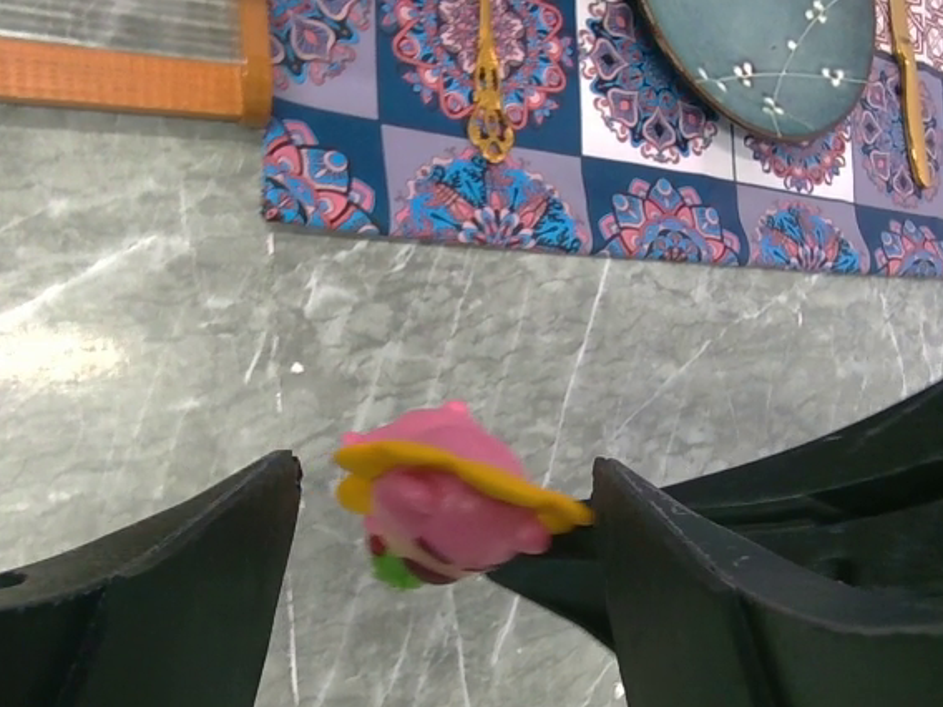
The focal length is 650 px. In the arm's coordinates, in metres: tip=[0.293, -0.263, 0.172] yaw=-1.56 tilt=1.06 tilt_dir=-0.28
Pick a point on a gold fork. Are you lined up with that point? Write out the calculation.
Gold fork: at (490, 131)
Where the gripper would land if it went straight down: (445, 469)
Gap right in the image ~ 0.087 m
Gap up in the image ~ 0.170 m
Image right, in the arm's axes = (cos(yaw), sin(yaw)) = (cos(-1.56), sin(-1.56)) = (0.011, -1.000)
Image up, in the arm's axes = (-sin(yaw), cos(yaw)) = (1.000, 0.011)
Move = gap right * image right + gap up * image up = 0.087 * (0.011, -1.000) + 0.170 * (1.000, 0.011) = (0.171, -0.085) m
Goal = tip + move = (0.293, -0.263) + (0.171, -0.085) = (0.464, -0.348) m
Distance to move = sqrt(0.171**2 + (-0.085)**2) = 0.191 m
Lined up (within 0.02 m)? 0.191 >= 0.02, so no
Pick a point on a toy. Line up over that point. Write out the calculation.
Toy: at (442, 495)
Where the gripper would land if it went straight down: (445, 469)
Gap right in the image ~ -0.008 m
Gap up in the image ~ -0.005 m
Image right, in the arm's axes = (cos(yaw), sin(yaw)) = (cos(-1.56), sin(-1.56)) = (0.011, -1.000)
Image up, in the arm's axes = (-sin(yaw), cos(yaw)) = (1.000, 0.011)
Move = gap right * image right + gap up * image up = -0.008 * (0.011, -1.000) + (-0.005) * (1.000, 0.011) = (-0.005, 0.008) m
Goal = tip + move = (0.293, -0.263) + (-0.005, 0.008) = (0.288, -0.255) m
Distance to move = sqrt((-0.005)**2 + 0.008**2) = 0.009 m
Lined up before the move (within 0.02 m)? 0.009 < 0.02, so yes
